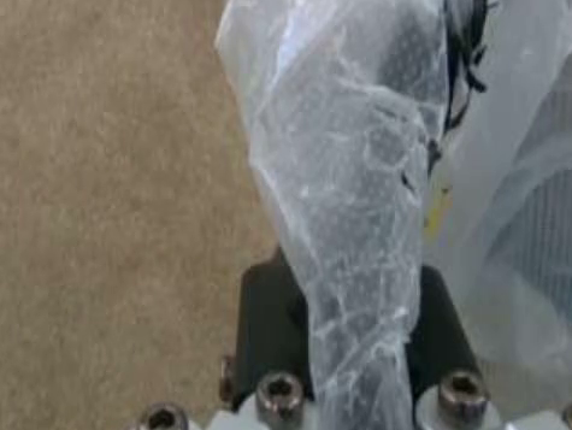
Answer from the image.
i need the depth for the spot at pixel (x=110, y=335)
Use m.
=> 0.421 m
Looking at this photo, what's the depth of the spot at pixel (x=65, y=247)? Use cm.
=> 44.4 cm
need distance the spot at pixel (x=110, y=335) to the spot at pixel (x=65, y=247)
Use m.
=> 0.066 m
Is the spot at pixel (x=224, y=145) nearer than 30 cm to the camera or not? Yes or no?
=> no
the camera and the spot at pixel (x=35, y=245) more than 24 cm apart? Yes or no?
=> yes
